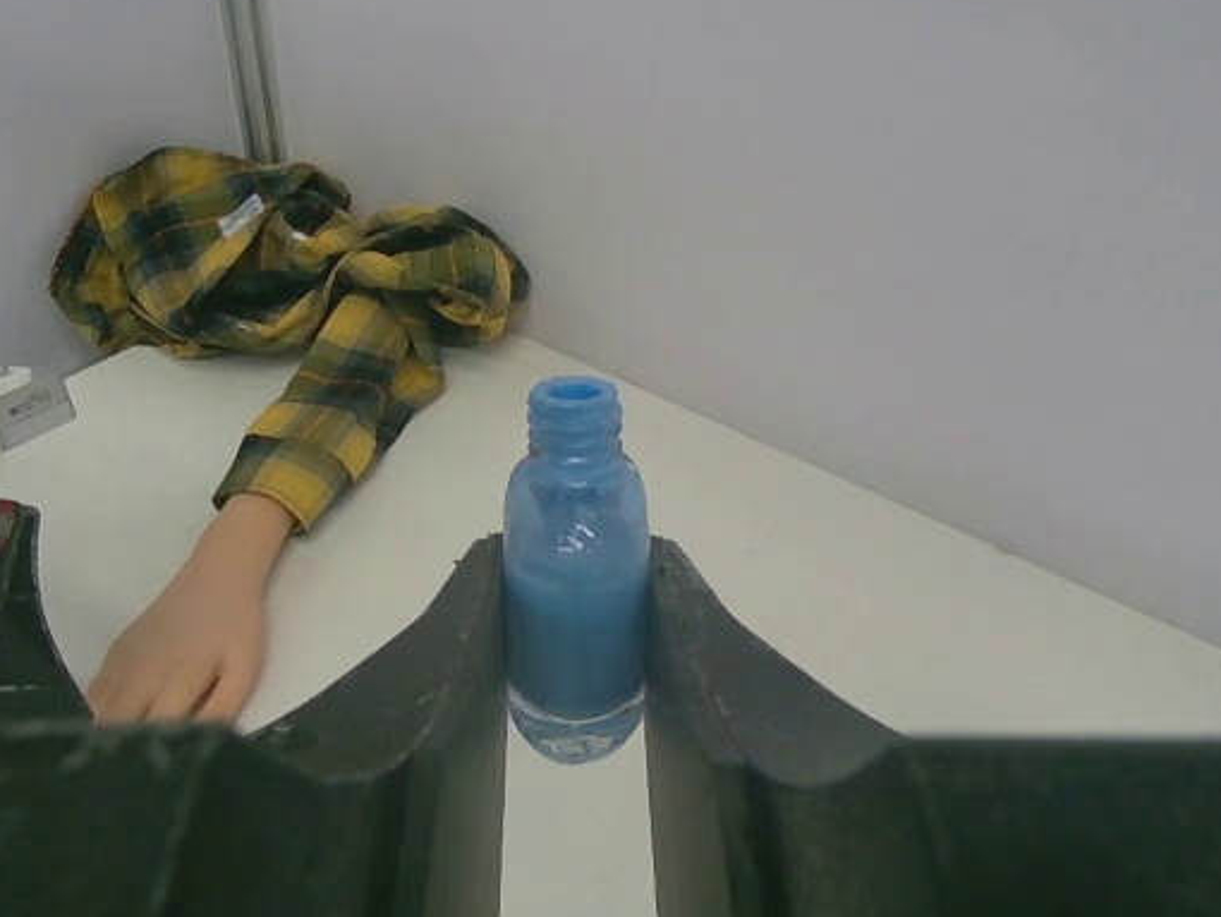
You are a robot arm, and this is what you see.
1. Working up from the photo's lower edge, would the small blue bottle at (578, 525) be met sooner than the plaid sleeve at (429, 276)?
yes
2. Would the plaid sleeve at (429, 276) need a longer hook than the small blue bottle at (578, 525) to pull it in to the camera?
yes
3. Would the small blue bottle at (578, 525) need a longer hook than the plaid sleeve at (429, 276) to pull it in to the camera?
no
